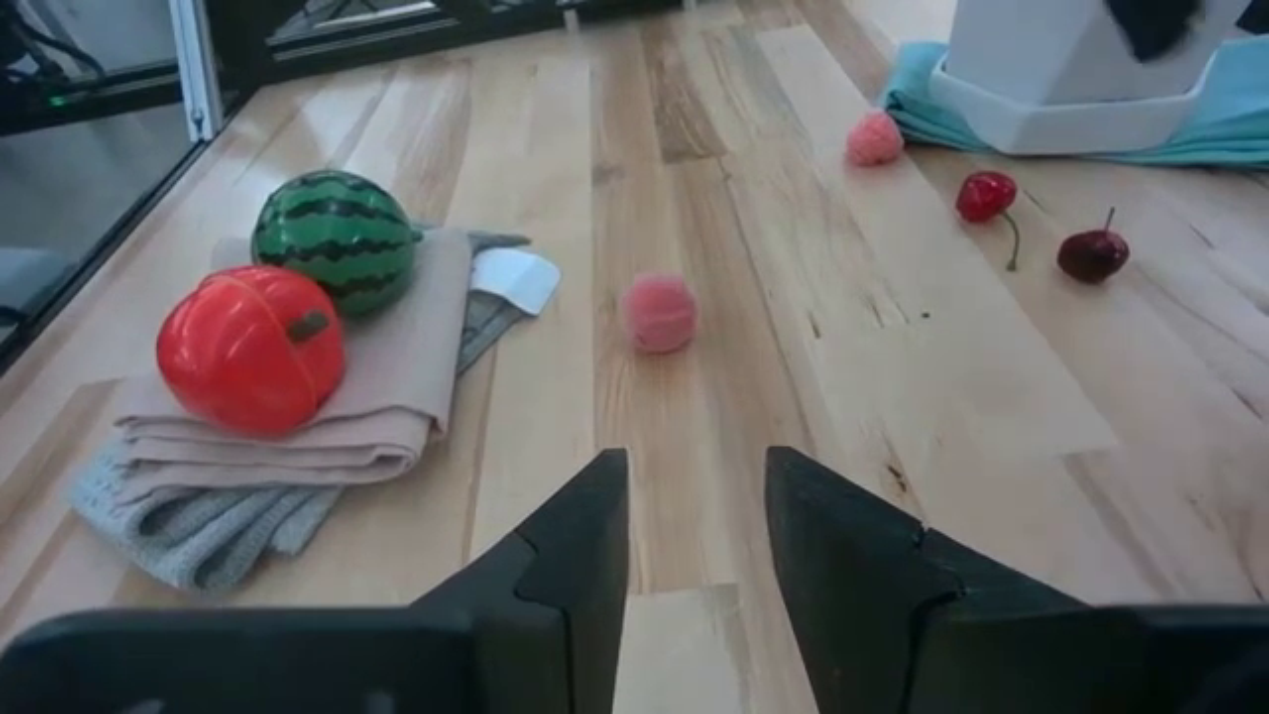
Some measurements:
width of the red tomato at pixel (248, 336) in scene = 5.8 cm
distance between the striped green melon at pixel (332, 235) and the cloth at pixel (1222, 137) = 39.6 cm
